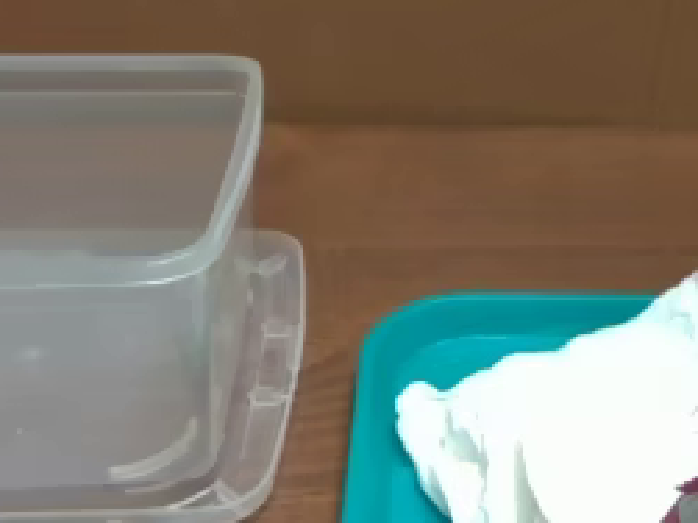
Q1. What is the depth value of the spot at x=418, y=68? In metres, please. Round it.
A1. 0.59 m

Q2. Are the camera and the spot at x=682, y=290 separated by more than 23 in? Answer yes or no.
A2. no

